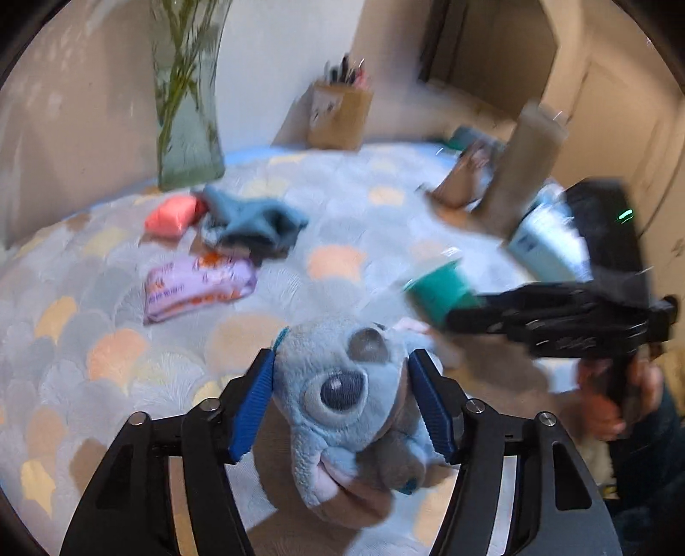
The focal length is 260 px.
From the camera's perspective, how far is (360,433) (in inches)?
3.73

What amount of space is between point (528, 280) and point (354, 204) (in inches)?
9.13

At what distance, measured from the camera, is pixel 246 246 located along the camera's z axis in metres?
0.176

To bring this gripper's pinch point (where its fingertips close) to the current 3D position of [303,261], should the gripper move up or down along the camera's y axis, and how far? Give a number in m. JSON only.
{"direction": "up", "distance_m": 0.054}

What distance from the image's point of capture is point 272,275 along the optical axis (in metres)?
0.198

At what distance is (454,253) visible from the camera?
0.860 feet

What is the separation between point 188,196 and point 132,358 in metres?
0.156

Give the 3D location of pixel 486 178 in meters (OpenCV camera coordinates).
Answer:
(0.220, -0.160, 0.328)

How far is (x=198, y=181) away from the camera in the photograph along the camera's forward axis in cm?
26.6

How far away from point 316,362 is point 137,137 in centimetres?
35.8

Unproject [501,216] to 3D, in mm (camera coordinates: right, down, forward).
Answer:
(215, -92, 293)

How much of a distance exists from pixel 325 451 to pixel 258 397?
3.6 centimetres

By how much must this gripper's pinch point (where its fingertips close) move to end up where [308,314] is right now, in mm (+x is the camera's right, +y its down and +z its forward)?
(-21, -15, 50)

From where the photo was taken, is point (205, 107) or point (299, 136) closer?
point (205, 107)

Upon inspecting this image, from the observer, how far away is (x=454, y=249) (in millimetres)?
267

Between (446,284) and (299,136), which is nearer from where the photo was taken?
(446,284)

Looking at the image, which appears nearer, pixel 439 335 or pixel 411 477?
pixel 411 477

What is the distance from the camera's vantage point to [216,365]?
0.470 feet

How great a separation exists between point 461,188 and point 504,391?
25.8 centimetres

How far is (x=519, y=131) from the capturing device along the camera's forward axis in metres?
0.224

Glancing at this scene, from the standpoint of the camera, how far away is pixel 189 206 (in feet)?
0.666

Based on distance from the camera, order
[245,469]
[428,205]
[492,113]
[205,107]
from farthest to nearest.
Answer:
[492,113] → [428,205] → [205,107] → [245,469]

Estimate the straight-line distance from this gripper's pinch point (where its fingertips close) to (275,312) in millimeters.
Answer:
66

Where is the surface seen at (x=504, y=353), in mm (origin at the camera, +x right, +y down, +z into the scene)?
(141, 59, 188)

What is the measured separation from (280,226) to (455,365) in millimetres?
167

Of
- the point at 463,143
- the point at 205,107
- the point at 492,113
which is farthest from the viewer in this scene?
the point at 492,113

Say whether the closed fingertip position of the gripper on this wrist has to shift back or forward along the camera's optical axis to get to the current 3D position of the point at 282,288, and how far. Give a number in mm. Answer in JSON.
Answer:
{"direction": "forward", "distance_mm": 61}
